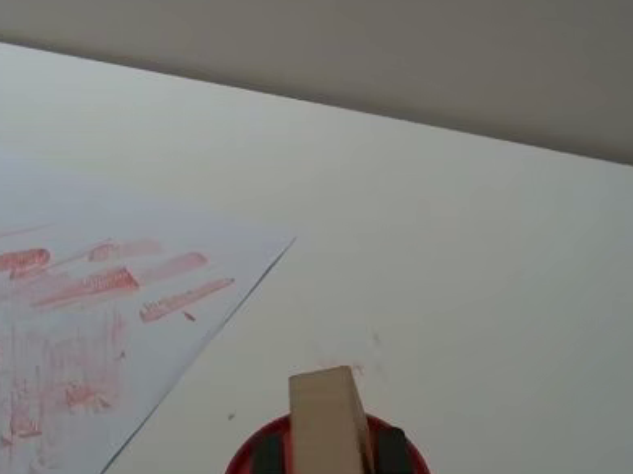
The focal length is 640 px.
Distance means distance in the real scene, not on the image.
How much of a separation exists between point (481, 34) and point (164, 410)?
0.253 metres

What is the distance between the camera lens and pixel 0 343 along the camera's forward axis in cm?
24.5

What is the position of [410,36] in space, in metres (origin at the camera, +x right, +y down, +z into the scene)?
(0.052, -0.110, 0.360)

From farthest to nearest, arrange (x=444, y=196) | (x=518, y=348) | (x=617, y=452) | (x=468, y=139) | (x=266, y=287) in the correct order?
(x=468, y=139) → (x=444, y=196) → (x=266, y=287) → (x=518, y=348) → (x=617, y=452)

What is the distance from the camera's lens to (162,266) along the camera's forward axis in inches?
10.87

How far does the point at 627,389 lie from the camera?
219 millimetres

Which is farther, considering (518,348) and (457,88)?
(457,88)

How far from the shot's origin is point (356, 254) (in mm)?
278

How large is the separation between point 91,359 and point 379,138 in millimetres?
191

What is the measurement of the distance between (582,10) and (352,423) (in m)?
0.260

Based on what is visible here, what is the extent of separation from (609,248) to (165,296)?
0.191 meters

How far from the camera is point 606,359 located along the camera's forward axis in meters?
0.230

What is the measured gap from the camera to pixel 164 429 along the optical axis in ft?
0.691

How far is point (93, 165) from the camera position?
1.120 ft

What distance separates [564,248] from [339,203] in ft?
0.340

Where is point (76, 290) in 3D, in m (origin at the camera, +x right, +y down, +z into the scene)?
(-0.101, 0.023, 0.266)

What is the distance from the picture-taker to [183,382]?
0.227 metres

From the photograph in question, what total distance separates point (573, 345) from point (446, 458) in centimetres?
7.3

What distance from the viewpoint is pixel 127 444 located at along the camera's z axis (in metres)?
0.206

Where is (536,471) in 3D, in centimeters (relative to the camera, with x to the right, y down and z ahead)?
(6.9, 7.4, 19.4)

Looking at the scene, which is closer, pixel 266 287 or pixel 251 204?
pixel 266 287

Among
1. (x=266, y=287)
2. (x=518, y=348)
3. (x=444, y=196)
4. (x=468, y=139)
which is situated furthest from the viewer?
(x=468, y=139)

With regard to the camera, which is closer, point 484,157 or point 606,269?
point 606,269
